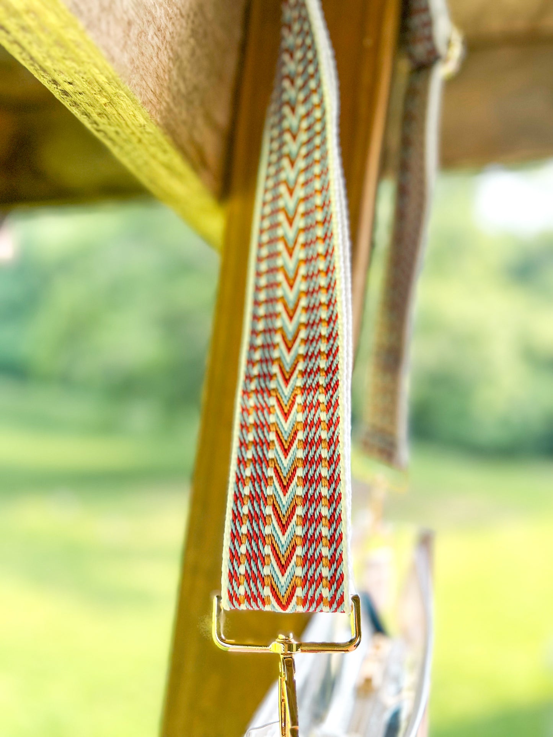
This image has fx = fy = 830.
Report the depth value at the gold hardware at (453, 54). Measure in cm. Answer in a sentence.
The gold hardware at (453, 54) appears at a camera distance of 44.0cm.
